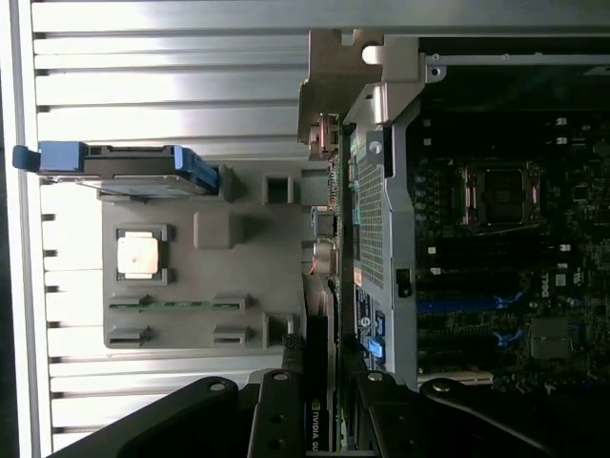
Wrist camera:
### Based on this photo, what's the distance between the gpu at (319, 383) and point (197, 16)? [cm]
43.0

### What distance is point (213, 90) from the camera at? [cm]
41.9

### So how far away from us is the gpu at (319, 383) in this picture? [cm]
13.4

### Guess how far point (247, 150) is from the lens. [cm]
42.1

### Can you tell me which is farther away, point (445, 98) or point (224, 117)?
point (224, 117)

